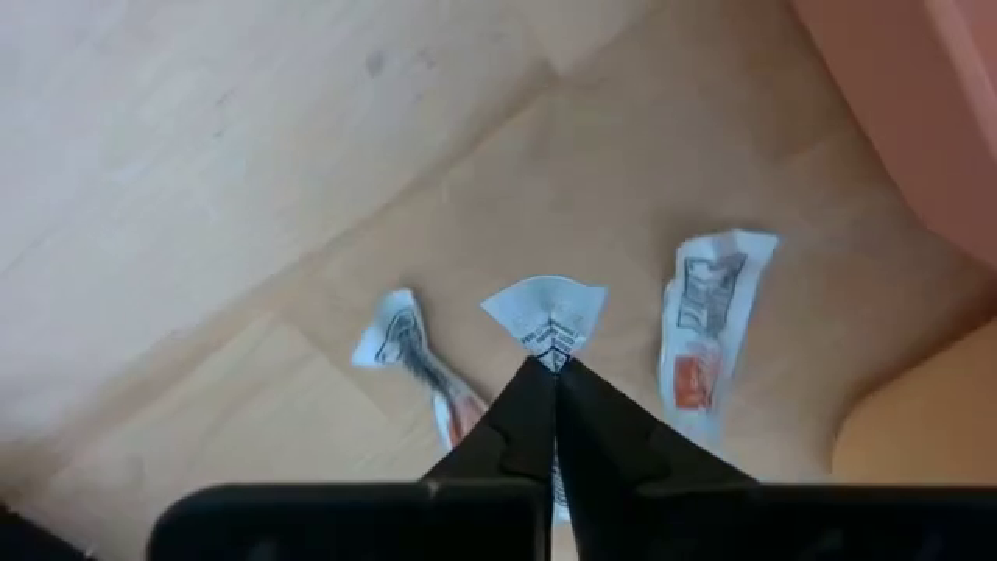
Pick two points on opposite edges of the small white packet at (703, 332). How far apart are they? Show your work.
True span ≈ 2.2 cm
Opposite edges: (663, 320), (740, 343)
Span in pixels = √((740 − 663)² + (343 − 320)²) = 80 px
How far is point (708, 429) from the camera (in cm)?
14.2
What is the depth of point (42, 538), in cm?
16.1
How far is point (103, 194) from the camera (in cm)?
11.5
